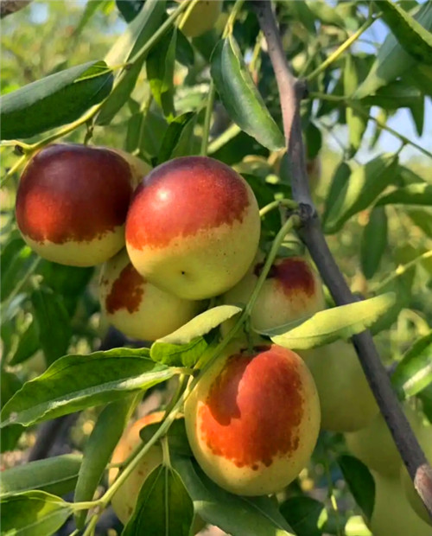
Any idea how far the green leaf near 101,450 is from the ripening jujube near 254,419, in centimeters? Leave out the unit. 4.3
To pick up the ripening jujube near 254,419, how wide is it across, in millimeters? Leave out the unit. 34
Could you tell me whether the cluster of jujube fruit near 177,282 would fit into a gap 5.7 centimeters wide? no
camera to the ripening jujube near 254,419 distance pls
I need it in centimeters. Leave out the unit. 28.6
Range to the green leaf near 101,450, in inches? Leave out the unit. 11.7
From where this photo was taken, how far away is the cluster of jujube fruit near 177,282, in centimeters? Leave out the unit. 30.7
